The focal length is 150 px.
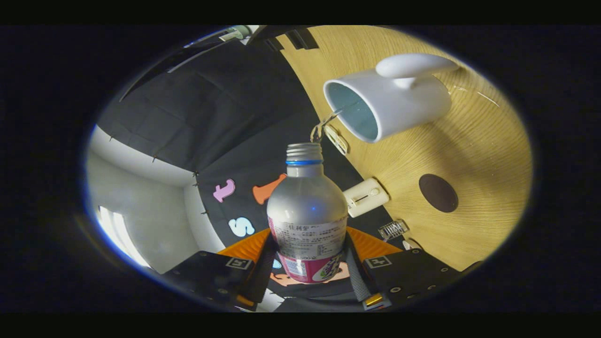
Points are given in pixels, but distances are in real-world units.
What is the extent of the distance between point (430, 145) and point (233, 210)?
1.194 metres

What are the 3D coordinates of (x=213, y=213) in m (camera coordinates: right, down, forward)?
(-0.764, 0.374, 1.105)

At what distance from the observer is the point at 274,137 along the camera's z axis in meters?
1.044

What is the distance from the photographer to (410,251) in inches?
2.72

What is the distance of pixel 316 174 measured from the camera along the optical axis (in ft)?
0.359

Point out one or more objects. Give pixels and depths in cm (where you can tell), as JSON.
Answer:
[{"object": "cup", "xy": [394, 101], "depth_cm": 9.6}, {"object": "bottle", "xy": [307, 216], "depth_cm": 9.5}, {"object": "wooden worktop", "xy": [488, 155]}, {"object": "dark round coaster", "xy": [438, 193]}]

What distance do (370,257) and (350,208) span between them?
490mm

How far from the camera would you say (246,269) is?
0.067m

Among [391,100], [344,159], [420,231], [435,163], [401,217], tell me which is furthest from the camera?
[344,159]

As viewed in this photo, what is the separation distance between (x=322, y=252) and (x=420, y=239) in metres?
0.524

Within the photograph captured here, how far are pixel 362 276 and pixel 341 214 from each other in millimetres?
53

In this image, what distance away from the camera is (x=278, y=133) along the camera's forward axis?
1.042m

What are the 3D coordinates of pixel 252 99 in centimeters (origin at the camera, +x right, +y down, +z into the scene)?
(-27.6, -46.8, 70.0)

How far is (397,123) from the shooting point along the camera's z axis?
10.8cm

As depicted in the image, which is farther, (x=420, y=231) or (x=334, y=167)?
(x=334, y=167)

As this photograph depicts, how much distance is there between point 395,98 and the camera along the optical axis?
94mm

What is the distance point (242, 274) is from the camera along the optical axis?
0.061 m

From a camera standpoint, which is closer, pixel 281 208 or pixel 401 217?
pixel 281 208
